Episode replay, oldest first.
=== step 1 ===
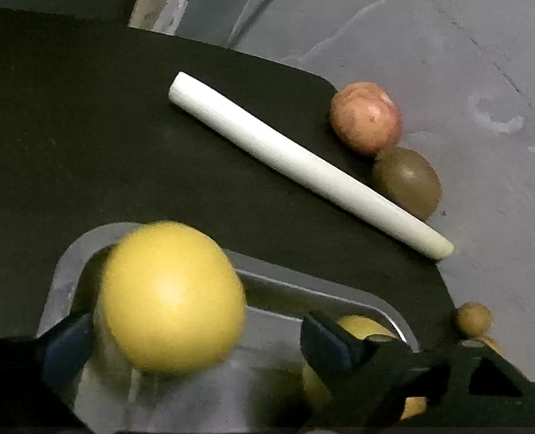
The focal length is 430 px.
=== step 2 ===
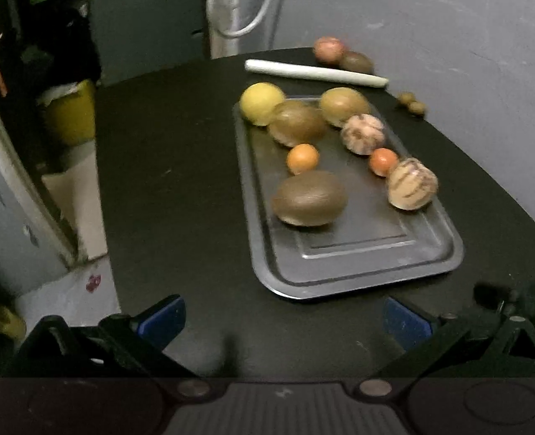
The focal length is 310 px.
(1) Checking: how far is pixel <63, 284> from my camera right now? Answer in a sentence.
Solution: The depth of pixel <63, 284> is 41.7 inches.
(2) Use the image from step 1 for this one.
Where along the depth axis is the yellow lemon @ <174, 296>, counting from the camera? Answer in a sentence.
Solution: The image puts the yellow lemon @ <174, 296> at a depth of 5.4 inches.
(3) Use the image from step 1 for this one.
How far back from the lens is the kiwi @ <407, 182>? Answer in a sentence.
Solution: The camera sees the kiwi @ <407, 182> at a depth of 12.8 inches.
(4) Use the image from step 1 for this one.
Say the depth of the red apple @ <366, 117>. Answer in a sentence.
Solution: The red apple @ <366, 117> appears at a camera distance of 13.8 inches.
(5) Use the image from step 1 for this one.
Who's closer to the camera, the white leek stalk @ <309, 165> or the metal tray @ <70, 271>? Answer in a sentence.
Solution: Of the metal tray @ <70, 271> and the white leek stalk @ <309, 165>, the one nearer the lens is the metal tray.
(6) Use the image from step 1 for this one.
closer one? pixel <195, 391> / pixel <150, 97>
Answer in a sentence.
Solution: Comparing pixel <195, 391> and pixel <150, 97>, the smaller distance from the camera belongs to pixel <195, 391>.
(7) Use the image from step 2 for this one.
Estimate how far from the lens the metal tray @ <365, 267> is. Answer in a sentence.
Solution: From the lens, the metal tray @ <365, 267> is about 10.7 inches away.
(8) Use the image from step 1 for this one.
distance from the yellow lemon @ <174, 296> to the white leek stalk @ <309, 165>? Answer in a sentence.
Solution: The 3D distance between the yellow lemon @ <174, 296> and the white leek stalk @ <309, 165> comes to 7.1 inches.
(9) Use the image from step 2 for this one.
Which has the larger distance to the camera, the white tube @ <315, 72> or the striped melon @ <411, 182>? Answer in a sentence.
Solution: Looking at the white tube @ <315, 72> and the striped melon @ <411, 182>, the one further back is the white tube.
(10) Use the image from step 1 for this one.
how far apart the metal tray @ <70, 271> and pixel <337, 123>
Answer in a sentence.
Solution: The straight-line distance between the metal tray @ <70, 271> and pixel <337, 123> is 10.6 inches.
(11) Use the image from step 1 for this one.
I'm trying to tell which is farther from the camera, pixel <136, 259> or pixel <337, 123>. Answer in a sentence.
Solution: Comparing how far pixel <136, 259> and pixel <337, 123> are from the camera, the farther is pixel <337, 123>.
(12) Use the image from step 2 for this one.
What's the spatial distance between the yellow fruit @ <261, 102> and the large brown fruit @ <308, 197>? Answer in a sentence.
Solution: Measured in 3D, the distance from the yellow fruit @ <261, 102> to the large brown fruit @ <308, 197> is 6.6 inches.
